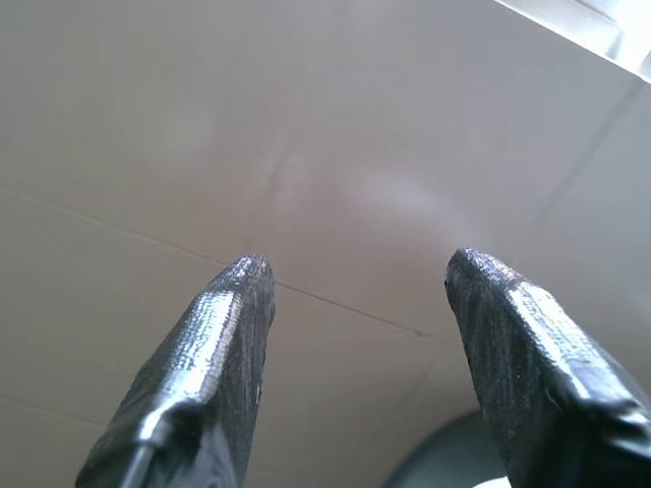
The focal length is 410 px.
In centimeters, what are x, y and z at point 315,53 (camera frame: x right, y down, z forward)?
(-0.6, -11.5, 25.5)

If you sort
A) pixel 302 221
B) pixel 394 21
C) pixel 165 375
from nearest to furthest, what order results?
pixel 165 375 < pixel 394 21 < pixel 302 221

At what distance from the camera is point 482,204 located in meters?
0.307

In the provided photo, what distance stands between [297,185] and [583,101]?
0.200m

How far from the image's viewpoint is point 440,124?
277 mm

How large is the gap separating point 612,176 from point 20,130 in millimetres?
418

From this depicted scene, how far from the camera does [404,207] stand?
307 millimetres

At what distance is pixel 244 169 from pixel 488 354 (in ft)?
0.791

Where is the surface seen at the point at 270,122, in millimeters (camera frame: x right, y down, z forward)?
(-37, -78, 275)

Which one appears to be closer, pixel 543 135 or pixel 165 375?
pixel 165 375

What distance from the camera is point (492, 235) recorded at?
0.319 m

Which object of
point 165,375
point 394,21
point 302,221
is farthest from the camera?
point 302,221

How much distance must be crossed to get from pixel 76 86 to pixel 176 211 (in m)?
0.102

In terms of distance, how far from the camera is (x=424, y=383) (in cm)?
39.2

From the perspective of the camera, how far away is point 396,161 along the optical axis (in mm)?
289

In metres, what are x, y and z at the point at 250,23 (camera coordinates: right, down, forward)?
(-0.045, -0.129, 0.246)

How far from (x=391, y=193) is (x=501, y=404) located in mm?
237

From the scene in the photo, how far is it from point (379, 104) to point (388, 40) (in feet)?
0.126

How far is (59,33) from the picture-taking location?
250 millimetres

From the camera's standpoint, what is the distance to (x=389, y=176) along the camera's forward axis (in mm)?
295

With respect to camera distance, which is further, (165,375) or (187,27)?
(187,27)

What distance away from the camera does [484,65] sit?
0.259 m

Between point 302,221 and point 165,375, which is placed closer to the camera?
point 165,375
